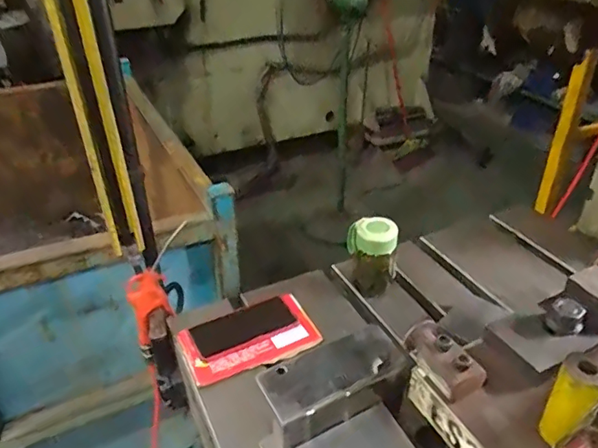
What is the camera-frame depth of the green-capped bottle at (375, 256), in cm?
87.3
